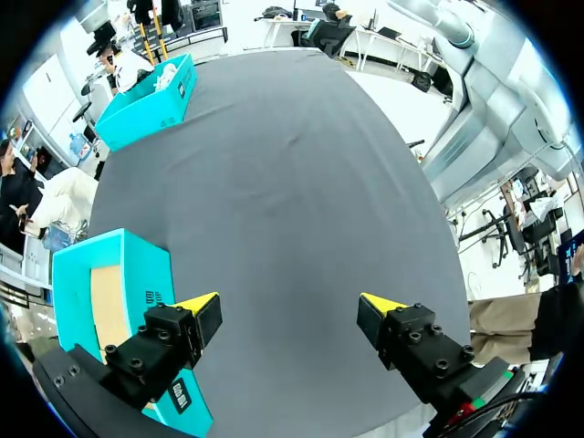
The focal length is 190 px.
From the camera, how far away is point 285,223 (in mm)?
360

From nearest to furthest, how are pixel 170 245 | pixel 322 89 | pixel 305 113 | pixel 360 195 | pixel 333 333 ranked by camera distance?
1. pixel 333 333
2. pixel 170 245
3. pixel 360 195
4. pixel 305 113
5. pixel 322 89

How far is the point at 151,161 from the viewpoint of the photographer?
40.3cm

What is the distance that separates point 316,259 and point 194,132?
45.3 centimetres

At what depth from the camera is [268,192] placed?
38.2cm

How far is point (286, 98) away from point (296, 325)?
0.607m

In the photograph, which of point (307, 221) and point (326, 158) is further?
point (326, 158)

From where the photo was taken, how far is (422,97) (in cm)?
209.2

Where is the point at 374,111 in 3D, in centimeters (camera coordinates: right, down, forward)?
(28.1, -37.5, 52.2)

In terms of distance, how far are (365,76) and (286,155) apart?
9.324 feet

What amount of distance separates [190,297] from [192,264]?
2.44 inches

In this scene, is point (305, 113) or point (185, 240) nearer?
point (185, 240)

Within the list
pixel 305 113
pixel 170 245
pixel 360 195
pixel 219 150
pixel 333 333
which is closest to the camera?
pixel 333 333

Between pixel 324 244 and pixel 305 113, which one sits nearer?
pixel 324 244

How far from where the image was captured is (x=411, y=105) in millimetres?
1882

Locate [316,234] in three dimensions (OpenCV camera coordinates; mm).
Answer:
(48, 21, 356)

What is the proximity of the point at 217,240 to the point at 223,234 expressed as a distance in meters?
0.016

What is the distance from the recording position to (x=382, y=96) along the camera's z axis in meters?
1.856

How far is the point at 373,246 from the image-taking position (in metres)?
0.353

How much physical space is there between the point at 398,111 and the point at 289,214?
230.0 centimetres

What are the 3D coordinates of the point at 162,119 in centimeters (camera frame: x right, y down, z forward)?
(-37.6, -30.6, 41.5)

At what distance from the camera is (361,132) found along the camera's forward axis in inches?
18.51

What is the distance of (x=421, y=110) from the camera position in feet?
6.125
